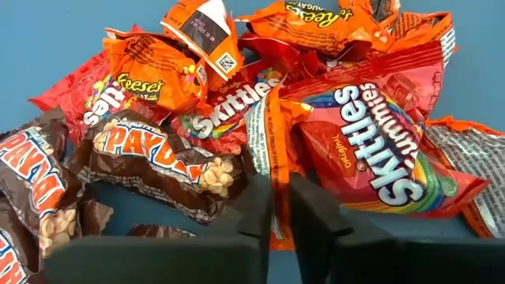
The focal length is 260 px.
**The length of the orange wrapper at (156, 69) is what, in centimetres?**
It measures roughly 6.3 cm.

**Where along the depth axis is the orange wrapper at (156, 69), counting from the camera, in centimetres?**
Depth: 13.6 cm.

